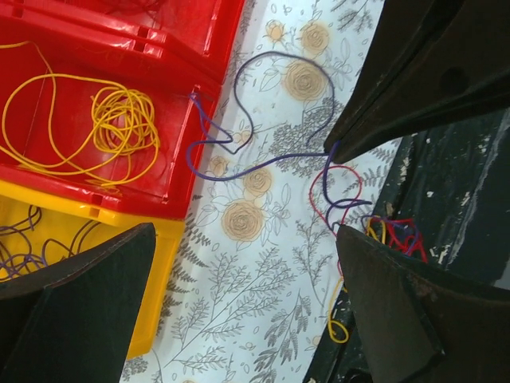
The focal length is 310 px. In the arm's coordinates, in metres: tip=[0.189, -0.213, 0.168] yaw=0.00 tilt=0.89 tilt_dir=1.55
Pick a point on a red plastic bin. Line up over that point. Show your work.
Red plastic bin: pixel (100, 55)
Where the gripper would land: (243, 216)
Gap right in the picture ≈ -0.112 m
Gap up in the picture ≈ 0.127 m
Picture right, in the arm's axes = (cos(yaw), sin(yaw)) = (cos(0.00), sin(0.00)) = (1.000, 0.000)
Picture up, in the arm's axes = (-sin(yaw), cos(yaw)) = (0.000, 1.000)
Move = gap right × picture right + gap up × picture up = -0.112 × (1.000, 0.000) + 0.127 × (0.000, 1.000) = (-0.112, 0.127) m
New position = tip + move = (0.189, -0.213) + (-0.112, 0.127) = (0.077, -0.086) m
Distance to move = √((-0.112)² + 0.127²) = 0.169 m
Lined up to begin with (within 0.02 m)? 0.169 ≥ 0.02, so no
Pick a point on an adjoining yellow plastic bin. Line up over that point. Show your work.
Adjoining yellow plastic bin: pixel (56, 207)
Where the gripper would land: (243, 216)
Gap right in the picture ≈ -0.133 m
Gap up in the picture ≈ 0.010 m
Picture right, in the arm's axes = (cos(yaw), sin(yaw)) = (cos(0.00), sin(0.00)) = (1.000, 0.000)
Picture up, in the arm's axes = (-sin(yaw), cos(yaw)) = (0.000, 1.000)
Move = gap right × picture right + gap up × picture up = -0.133 × (1.000, 0.000) + 0.010 × (0.000, 1.000) = (-0.133, 0.010) m
New position = tip + move = (0.189, -0.213) + (-0.133, 0.010) = (0.056, -0.203) m
Distance to move = √((-0.133)² + 0.010²) = 0.133 m
Lined up to begin with (within 0.02 m)? 0.133 ≥ 0.02, so no
